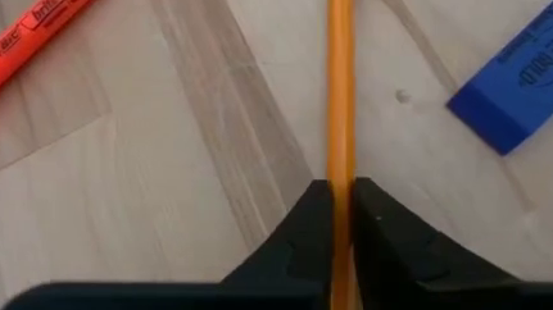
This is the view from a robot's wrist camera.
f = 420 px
camera image wise should i go up or down to be aiming at the blue eraser at (544,64)
a: up
b: down
Answer: a: up
Which way must you shift to be aligned with the blue eraser at (544,64): left or right?
a: left
b: right
Answer: b: right
